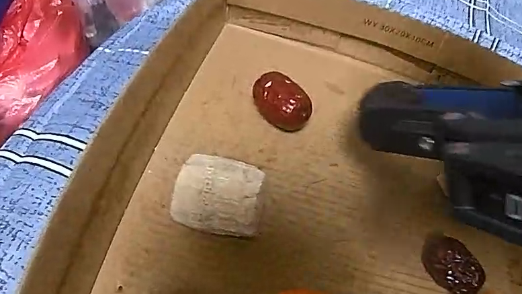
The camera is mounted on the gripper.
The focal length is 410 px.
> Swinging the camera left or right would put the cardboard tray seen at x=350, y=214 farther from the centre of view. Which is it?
Left
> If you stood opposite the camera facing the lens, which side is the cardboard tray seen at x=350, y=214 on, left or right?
Left
